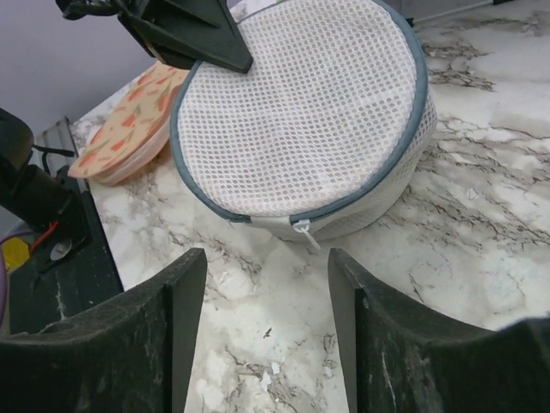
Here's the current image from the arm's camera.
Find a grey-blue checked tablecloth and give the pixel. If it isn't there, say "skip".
skip
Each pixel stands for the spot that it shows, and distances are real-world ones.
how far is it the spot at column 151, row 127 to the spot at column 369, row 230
323 millimetres.
